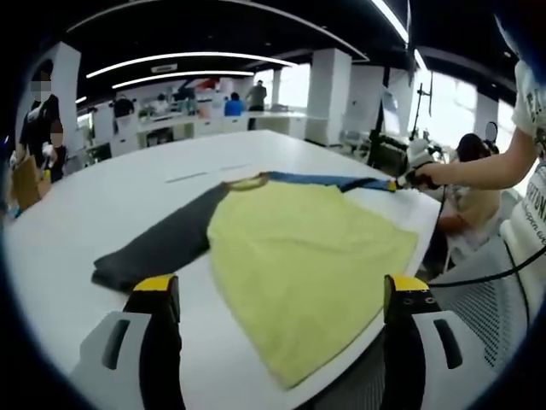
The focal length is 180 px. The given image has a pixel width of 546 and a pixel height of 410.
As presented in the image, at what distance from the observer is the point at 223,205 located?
37.4 cm

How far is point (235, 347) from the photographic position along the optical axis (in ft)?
0.470

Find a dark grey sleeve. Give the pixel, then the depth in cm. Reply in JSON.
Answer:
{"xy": [163, 248], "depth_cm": 24.9}

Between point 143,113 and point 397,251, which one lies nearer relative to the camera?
point 397,251

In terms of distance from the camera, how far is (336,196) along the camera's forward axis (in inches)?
17.02

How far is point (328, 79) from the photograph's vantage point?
11.715 feet

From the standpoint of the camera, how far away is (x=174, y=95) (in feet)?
14.900

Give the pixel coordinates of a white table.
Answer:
[102, 204]

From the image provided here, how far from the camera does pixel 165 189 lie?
1.391 ft

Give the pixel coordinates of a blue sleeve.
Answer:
(323, 180)

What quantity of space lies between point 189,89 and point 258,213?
21.609 feet

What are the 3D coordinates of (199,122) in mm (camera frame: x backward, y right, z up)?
(-2026, -1059, 1028)

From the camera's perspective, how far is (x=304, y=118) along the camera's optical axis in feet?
10.242

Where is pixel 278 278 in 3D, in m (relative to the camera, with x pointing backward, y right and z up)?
(-0.231, -0.003, -0.105)

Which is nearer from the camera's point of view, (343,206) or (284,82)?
(343,206)

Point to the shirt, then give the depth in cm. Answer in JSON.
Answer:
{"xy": [303, 256], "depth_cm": 26.9}

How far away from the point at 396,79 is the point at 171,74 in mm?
6918

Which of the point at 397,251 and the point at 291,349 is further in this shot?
the point at 397,251

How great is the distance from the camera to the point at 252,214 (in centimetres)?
35.4

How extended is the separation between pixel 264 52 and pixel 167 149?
18.830 ft

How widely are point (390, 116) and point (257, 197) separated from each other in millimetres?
784
